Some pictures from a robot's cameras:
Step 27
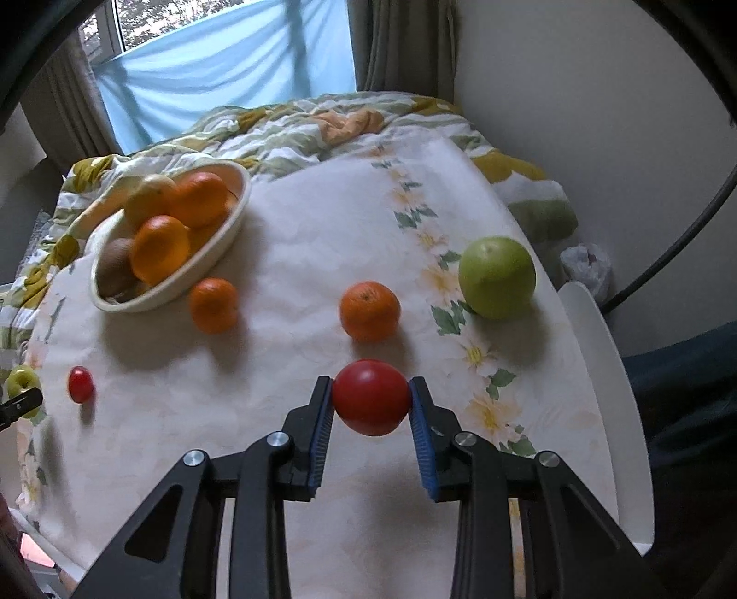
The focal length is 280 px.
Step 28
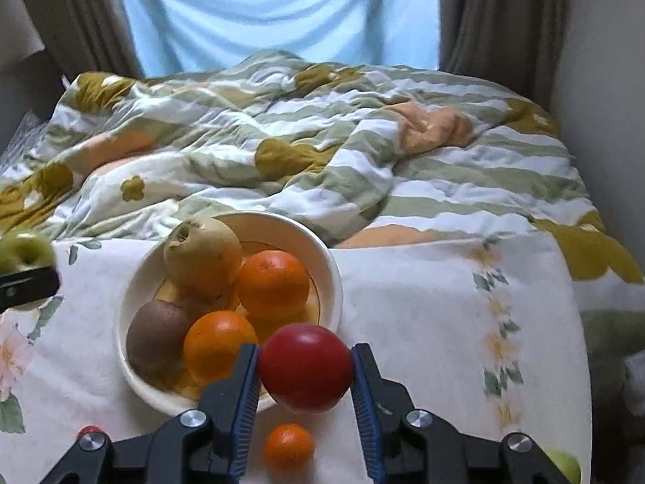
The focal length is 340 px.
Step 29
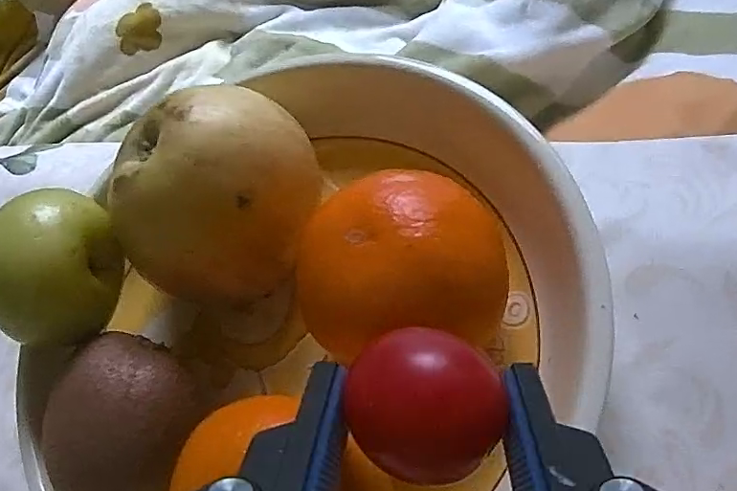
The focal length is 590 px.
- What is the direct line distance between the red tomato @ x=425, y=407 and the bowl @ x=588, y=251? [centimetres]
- The distance is about 6.8 centimetres.
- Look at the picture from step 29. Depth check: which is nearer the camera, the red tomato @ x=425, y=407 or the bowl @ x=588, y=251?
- The red tomato is nearer the lens.
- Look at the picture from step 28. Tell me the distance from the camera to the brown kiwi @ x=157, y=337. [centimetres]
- About 24.3 centimetres from the camera.
